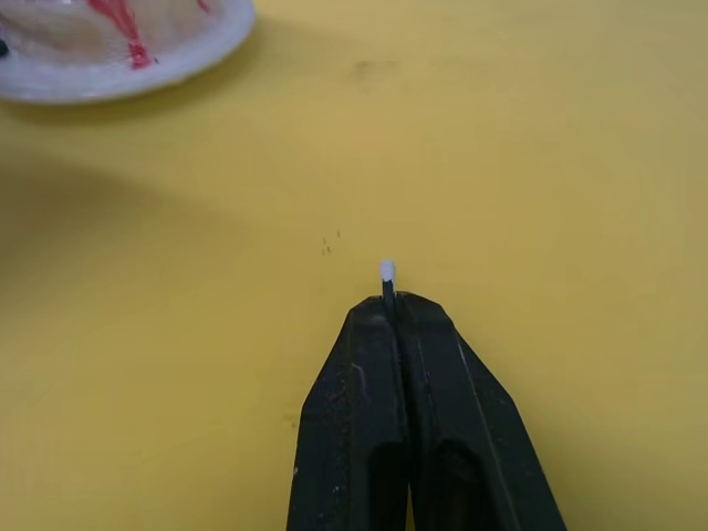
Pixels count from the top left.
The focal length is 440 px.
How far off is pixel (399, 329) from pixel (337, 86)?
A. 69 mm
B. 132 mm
B
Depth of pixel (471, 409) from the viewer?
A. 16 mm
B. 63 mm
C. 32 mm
B
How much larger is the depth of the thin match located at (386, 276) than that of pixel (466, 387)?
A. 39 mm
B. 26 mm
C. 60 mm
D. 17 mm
A
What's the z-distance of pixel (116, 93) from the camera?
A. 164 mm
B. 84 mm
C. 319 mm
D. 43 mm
A
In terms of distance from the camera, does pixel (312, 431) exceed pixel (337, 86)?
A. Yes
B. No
B
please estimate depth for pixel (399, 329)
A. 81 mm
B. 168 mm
A
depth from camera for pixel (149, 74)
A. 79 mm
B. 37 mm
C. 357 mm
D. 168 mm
D
